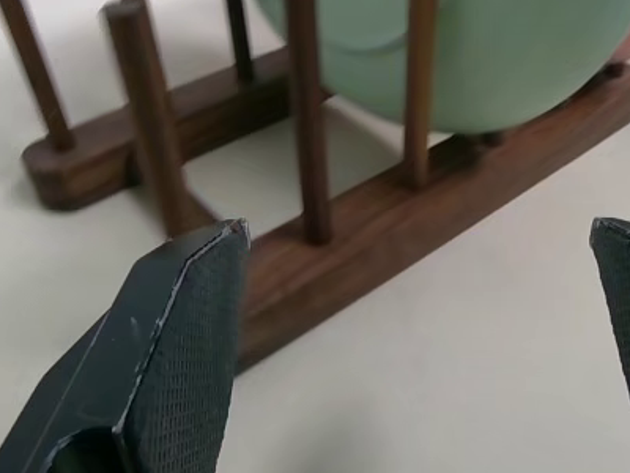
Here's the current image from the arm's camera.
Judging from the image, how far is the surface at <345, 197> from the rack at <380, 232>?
1.9 cm

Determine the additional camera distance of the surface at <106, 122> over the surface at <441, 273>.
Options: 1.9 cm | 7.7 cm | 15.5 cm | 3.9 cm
3.9 cm

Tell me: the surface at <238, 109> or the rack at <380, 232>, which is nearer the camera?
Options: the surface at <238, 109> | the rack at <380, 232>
the rack at <380, 232>

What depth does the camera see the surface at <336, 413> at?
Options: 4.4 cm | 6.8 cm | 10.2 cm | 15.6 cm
15.6 cm

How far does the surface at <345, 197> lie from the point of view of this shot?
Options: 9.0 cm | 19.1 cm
19.1 cm

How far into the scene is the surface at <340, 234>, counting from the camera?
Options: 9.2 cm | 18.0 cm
18.0 cm

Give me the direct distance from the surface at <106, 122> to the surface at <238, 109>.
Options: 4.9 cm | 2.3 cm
4.9 cm

